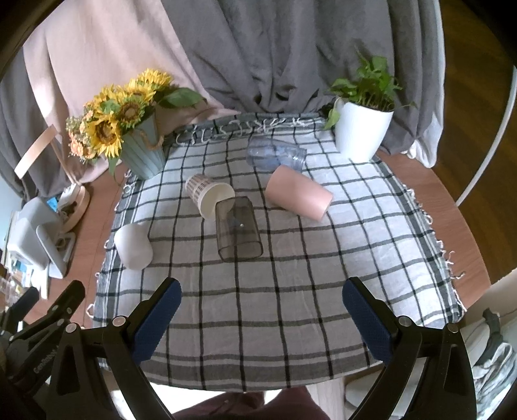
If someone blew on the sunflower pot at x=142, y=155 from the side facing the middle of the photo, which way would it drift in the image, right or left?
Left.

If the camera turned toward the white plant pot at x=361, y=127 and badly overshot, from which edge of the view would the white plant pot at x=361, y=127 leave, left or right?
Left.

A puck slides from the sunflower pot at x=142, y=155 horizontally toward the left border of the image. Will it go over the image's central vertical line?
No.

Sorting the pink cup at x=290, y=190 and the white cup at x=133, y=247 by pixel x in descending order, which comes first, the white cup at x=133, y=247 or the pink cup at x=290, y=190?
The pink cup.

